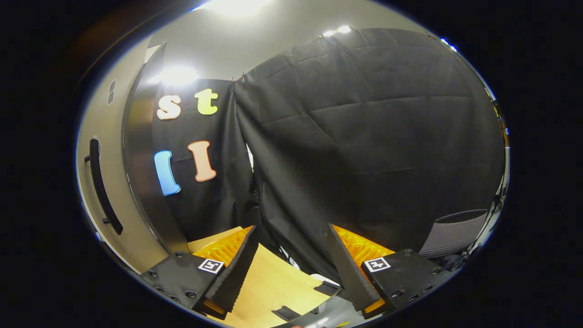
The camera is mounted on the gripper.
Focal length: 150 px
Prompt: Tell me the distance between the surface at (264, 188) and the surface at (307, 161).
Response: The distance is about 469 millimetres.

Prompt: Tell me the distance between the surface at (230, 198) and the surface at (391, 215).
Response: The distance is about 1064 millimetres.

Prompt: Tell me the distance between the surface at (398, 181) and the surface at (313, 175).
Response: The distance is about 398 millimetres.

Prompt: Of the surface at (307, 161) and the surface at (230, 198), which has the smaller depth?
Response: the surface at (307, 161)

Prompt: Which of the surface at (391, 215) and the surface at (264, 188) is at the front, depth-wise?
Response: the surface at (391, 215)

